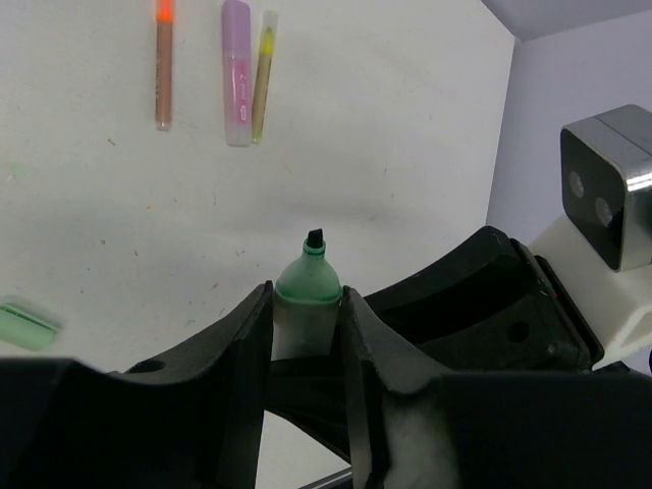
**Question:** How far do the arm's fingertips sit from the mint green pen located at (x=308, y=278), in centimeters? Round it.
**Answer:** 2 centimetres

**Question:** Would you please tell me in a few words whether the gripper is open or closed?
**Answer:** Closed around an object

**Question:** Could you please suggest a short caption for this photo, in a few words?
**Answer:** Robot gripper holding a green marker

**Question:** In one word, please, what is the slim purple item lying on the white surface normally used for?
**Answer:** Marking

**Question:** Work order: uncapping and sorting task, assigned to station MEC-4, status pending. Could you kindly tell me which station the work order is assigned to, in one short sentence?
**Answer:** The work order is assigned to station MEC-4.

